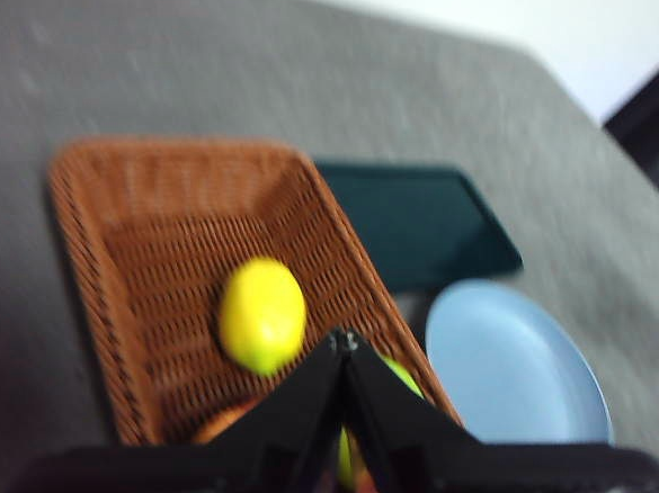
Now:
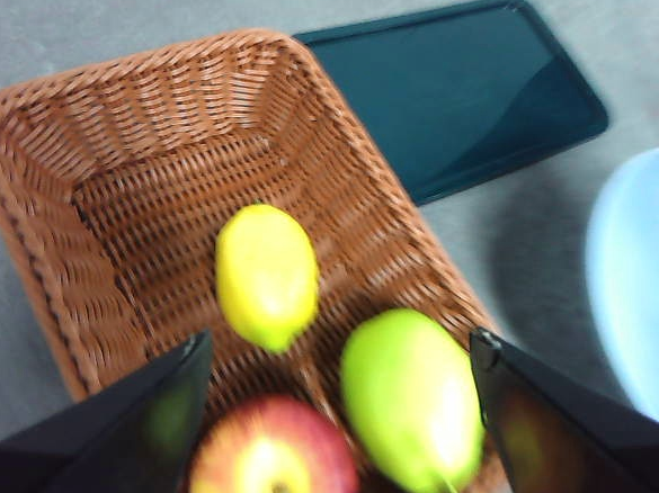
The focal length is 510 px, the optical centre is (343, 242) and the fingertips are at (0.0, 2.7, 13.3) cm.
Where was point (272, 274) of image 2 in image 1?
[274, 308]
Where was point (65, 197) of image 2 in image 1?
[103, 234]
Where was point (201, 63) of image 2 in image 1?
[232, 159]
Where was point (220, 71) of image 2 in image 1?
[244, 167]
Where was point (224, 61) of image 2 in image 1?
[249, 161]
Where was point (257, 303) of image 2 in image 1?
[258, 330]
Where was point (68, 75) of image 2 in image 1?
[134, 146]
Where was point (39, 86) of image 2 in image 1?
[113, 148]
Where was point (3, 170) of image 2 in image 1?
[78, 199]
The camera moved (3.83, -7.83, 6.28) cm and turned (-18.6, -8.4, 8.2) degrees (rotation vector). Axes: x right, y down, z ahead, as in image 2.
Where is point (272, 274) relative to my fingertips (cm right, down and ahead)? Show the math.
Same point in image 1: (274, 308)
Lens distortion: small
Corrected for the turn = (274, 308) rotated by (18.6, 8.4, -8.2) degrees = (347, 145)
Parallax in y = 145 - 274 = -129 px
Pixels from centre = 145 - 242 = -97 px
Depth = (focal length * move down - pixels from centre * move ahead) / parallax = (510 * (-7.83) - (-97) * 6.28) / (-129) = (-3993.3 - (-609.16)) / (-129) = -3384.14 / (-129) = 26.2 cm
Right of the camera = (x - centre x) * depth / focal length = (272 - 343) * 26.2 / 510 = -3.6 cm
Down from the camera = (y - centre y) * depth / focal length = (274 - 242) * 26.2 / 510 = 1.6 cm
Offset = (right, down, depth) - fingertips = (-3.6, 1.6, 26.2) - (0.0, 2.7, 13.3) = (-3.6, -1.1, 12.9) cm
Between the fingers? no
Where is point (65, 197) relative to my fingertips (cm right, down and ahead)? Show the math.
Same point in image 1: (103, 234)
Lens distortion: small
Corrected for the turn = (103, 234) rotated by (18.6, 8.4, -8.2) degrees = (170, 97)
Parallax in x = 170 - 65 = 105 px
Pixels from centre = 170 - 343 = -173 px
Depth = (focal length * move right - pixels from centre * move ahead) / parallax = (510 * 3.83 - (-173) * 6.28) / 105 = (1953.3 - (-1086.44)) / 105 = 3039.74 / 105 = 28.9 cm
Right of the camera ~ -15.5 cm
Down from the camera ~ -2.6 cm
Offset = (right, down, depth) - fingertips = (-15.5, -2.6, 28.9) - (0.0, 2.7, 13.3) = (-15.5, -5.3, 15.6) cm
Between the fingers? no
